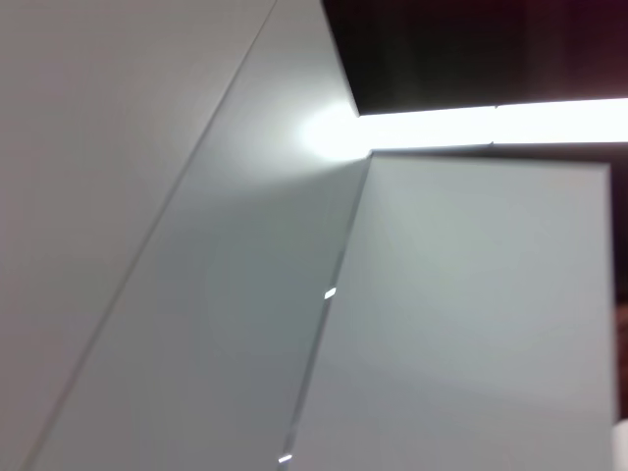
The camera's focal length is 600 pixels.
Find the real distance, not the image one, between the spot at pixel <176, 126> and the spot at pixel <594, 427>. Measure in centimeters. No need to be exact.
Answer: 61
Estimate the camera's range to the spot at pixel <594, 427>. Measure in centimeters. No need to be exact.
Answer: 74
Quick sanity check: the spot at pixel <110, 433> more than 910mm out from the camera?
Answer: no
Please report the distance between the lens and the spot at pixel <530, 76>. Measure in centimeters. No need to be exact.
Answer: 209
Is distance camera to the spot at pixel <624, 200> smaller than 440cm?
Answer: yes
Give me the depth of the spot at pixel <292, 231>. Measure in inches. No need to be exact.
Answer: 31
